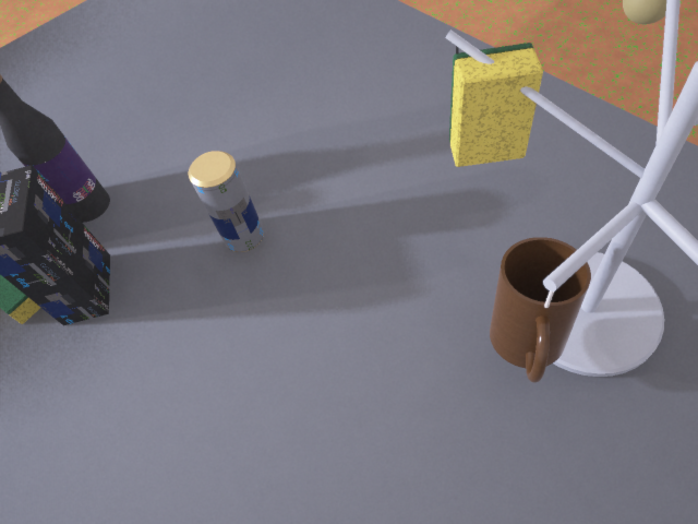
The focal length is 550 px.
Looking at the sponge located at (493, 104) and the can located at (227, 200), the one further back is the can.
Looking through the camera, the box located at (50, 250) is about 577 mm away.
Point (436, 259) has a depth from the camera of 663 mm.
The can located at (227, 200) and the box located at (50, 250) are 189 mm apart.
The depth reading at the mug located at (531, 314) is 451 mm.
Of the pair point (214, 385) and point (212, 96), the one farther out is point (212, 96).
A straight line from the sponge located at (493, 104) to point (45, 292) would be 512 mm long.
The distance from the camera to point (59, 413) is 614 mm.
